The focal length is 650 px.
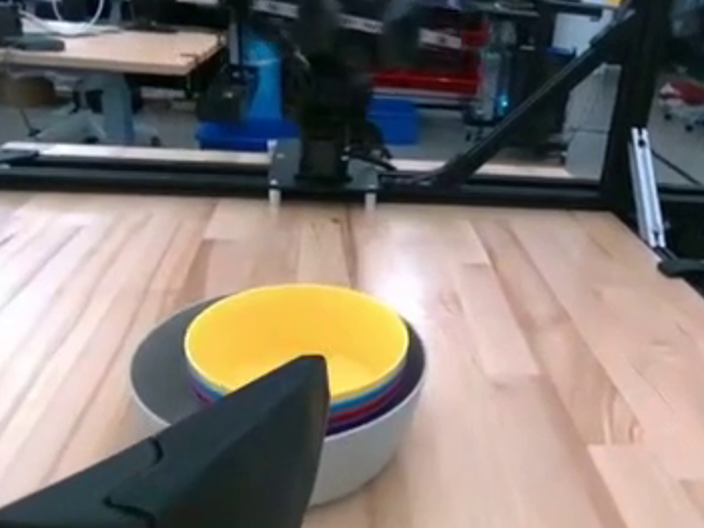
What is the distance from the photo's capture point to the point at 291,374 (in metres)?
0.099

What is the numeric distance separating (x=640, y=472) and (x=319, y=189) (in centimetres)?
49.9

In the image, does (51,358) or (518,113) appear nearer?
(51,358)

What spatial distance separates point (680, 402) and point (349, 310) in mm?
249

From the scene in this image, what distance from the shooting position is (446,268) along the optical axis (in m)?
0.629

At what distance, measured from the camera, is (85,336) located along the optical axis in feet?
1.640

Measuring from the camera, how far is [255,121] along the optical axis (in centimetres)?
241.2

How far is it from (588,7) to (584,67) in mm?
3265

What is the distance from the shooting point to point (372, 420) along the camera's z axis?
0.338 m

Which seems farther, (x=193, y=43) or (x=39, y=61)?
(x=193, y=43)

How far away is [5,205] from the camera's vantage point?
2.347 feet

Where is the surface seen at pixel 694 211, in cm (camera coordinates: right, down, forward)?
(45.4, -7.0, 80.0)

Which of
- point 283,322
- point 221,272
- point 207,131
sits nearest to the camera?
point 283,322

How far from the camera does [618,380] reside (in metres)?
0.462

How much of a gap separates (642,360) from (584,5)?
3637 millimetres

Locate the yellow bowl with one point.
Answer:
[297,346]

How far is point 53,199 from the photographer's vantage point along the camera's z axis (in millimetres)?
740

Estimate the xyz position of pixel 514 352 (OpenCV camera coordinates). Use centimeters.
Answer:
(12.7, 6.9, 49.4)
